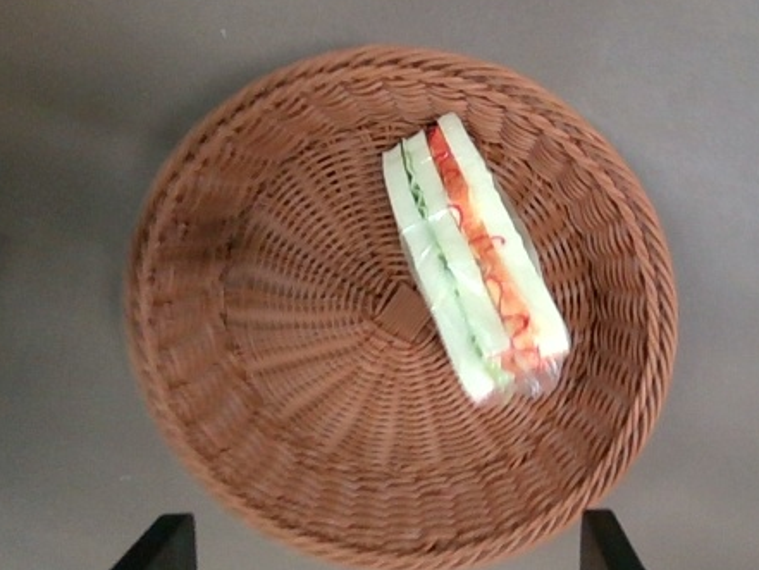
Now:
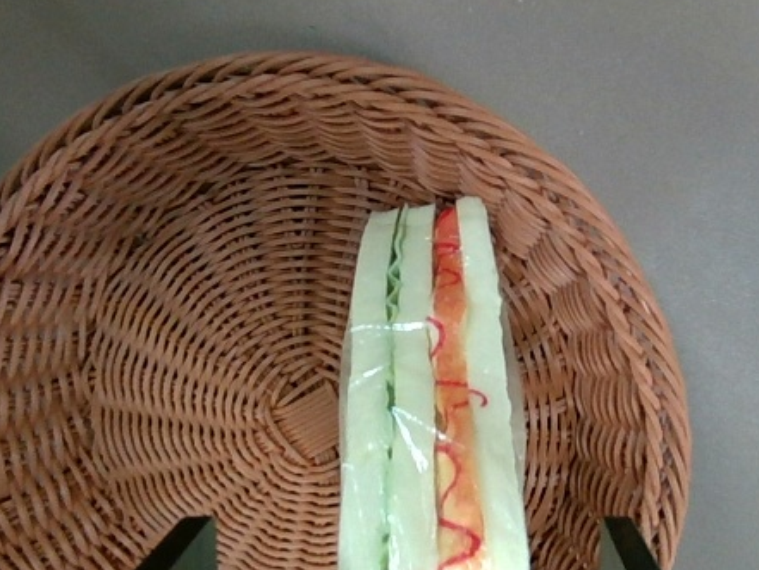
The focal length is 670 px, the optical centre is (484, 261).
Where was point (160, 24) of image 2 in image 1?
[177, 87]
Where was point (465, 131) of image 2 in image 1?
[424, 70]
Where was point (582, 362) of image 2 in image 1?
[567, 195]
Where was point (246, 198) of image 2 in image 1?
[293, 183]
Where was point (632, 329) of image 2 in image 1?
[586, 153]
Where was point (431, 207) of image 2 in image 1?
[420, 133]
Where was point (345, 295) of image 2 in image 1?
[388, 218]
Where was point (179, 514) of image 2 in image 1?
[341, 418]
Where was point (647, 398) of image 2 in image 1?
[615, 195]
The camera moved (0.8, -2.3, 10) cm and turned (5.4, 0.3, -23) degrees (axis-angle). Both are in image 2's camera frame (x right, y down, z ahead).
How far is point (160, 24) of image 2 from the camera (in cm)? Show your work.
In image 1: (177, 87)
Lens distortion: small
With the camera's turn undone = (177, 87) rotated by (-5.4, -0.3, 23) degrees = (259, 48)
Parallax in x = 259 − 160 = 99 px
Pixels from centre = 259 − 484 = -225 px
Depth = (focal length × move right − pixels from centre × move ahead) / parallax = (670 × 0.8 − (-225) × 10) / 99 = (536 − (-2250)) / 99 = 2786 / 99 = 28.1 cm
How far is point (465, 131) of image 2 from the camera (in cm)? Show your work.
In image 1: (424, 70)
Lens distortion: small
With the camera's turn undone = (424, 70) rotated by (-5.4, -0.3, 23) degrees = (487, 126)
Parallax in x = 487 − 465 = 22 px
Pixels from centre = 487 − 484 = 3 px
Depth = (focal length × move right − pixels from centre × move ahead) / parallax = (670 × 0.8 − 3 × 10) / 22 = (536 − 30) / 22 = 506 / 22 = 23.0 cm
